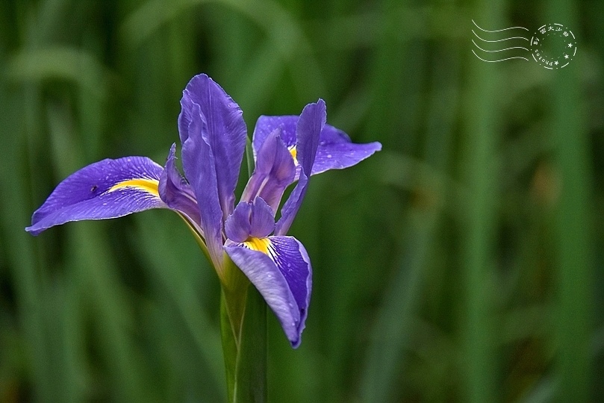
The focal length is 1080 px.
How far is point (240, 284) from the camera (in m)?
0.320
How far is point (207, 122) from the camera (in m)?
0.333
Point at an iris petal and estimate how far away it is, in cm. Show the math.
Location: (211, 154)
Opposite edges: (204, 74), (219, 274)
Size in the image = sqrt((219 - 204)^2 + (274 - 74)^2) = 201 px
Real size ≈ 6.2 cm
Depth = focal length * real size / size in the image = 1080 * 6.2 / 201 = 33.3 cm
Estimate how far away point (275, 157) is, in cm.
33.8
